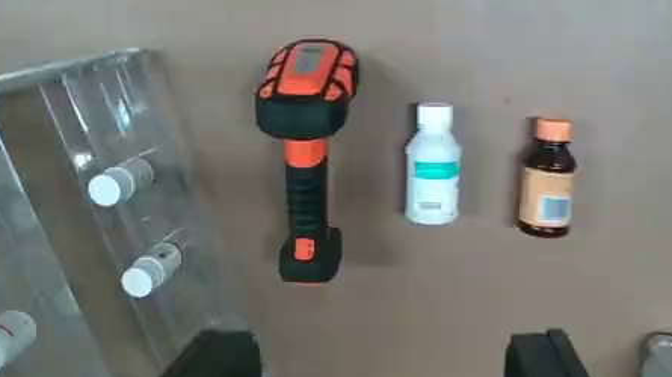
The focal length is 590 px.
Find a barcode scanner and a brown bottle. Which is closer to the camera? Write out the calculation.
Barcode scanner: pixel (311, 80), depth ≈ 43.6 cm
Brown bottle: pixel (542, 216), depth ≈ 48.7 cm
Depths: 43.6 < 48.7
Closer: barcode scanner
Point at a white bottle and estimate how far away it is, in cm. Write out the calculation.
Pixel: (432, 151)
Endpoints: (434, 103), (434, 223)
Span in pixels = 223 - 103 = 120 px
Real span ≈ 10.0 cm
Distance from the camera = focal length × real span / span in pixels = 590 × 10.0 / 120 = 49.2 cm
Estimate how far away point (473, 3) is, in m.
0.487
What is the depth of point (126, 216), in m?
0.544
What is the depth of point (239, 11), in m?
0.494
